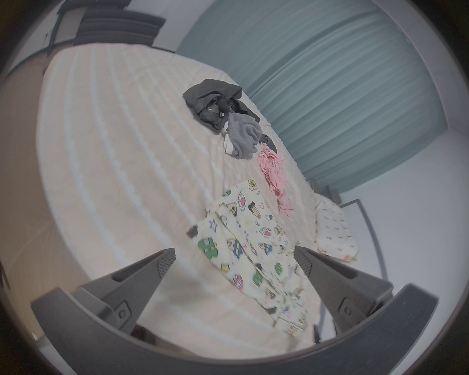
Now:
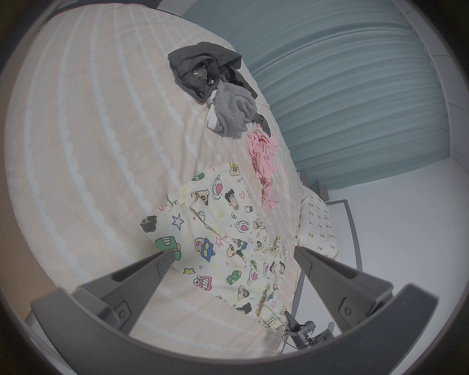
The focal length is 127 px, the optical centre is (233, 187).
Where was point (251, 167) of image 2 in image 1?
[265, 182]
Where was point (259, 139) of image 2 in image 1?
[268, 156]
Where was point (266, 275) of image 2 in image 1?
[291, 276]
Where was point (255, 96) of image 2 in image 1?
[258, 120]
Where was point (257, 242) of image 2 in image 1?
[280, 246]
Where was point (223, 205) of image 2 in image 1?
[248, 215]
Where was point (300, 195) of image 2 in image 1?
[313, 202]
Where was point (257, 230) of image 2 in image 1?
[278, 235]
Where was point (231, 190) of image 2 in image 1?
[253, 202]
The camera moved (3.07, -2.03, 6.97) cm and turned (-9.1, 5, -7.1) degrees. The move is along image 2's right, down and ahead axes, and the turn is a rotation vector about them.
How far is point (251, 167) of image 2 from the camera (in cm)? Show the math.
Match in image 1: (265, 182)
Lens distortion: small
Without the rotation = (265, 182) rotated by (9.1, -5, 7.1) degrees = (255, 165)
Parallax in x = 255 − 251 = 4 px, too small to triangulate
Depth ≈ 49.0 cm
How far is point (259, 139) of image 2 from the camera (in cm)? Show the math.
Match in image 1: (268, 156)
Lens distortion: small
Without the rotation = (268, 156) rotated by (9.1, -5, 7.1) degrees = (263, 139)
Parallax in x = 263 − 259 = 4 px, too small to triangulate
Depth ≈ 53.6 cm
